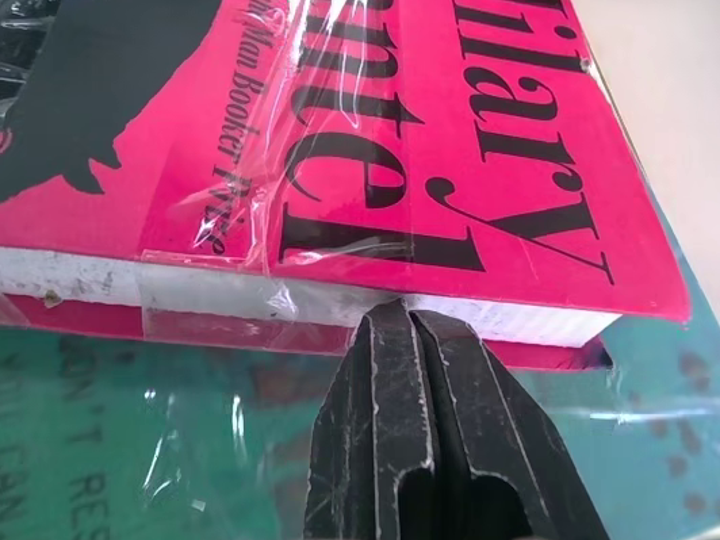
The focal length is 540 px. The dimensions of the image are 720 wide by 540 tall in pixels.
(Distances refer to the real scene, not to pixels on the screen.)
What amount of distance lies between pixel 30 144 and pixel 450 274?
0.268 feet

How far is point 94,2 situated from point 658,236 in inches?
5.46

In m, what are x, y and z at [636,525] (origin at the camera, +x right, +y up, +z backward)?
(0.066, -0.061, -0.127)

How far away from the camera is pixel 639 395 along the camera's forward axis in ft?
0.47

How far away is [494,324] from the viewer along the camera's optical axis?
111 millimetres

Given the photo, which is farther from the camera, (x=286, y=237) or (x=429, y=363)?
(x=286, y=237)

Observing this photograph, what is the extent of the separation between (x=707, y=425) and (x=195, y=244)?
14.1 cm

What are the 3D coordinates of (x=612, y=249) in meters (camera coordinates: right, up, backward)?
(0.055, 0.004, -0.114)

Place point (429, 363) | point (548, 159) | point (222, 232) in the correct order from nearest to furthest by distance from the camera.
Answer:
point (429, 363) → point (222, 232) → point (548, 159)

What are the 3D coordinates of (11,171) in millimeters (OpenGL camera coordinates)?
(-62, 18, -95)

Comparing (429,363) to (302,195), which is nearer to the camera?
(429,363)

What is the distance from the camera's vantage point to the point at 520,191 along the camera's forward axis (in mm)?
117

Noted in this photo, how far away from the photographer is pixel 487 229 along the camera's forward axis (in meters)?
0.11

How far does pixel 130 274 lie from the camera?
0.315ft

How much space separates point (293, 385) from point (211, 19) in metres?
0.09

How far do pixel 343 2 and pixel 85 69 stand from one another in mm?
65

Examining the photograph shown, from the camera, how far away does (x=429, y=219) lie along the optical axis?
0.11m

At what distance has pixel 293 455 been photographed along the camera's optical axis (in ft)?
0.39

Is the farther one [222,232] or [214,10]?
[214,10]

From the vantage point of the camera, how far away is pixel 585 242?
11.4 cm

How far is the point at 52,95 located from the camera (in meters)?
0.10

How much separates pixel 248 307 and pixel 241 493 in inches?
1.59

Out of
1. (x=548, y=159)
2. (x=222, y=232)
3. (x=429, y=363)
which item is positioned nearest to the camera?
(x=429, y=363)
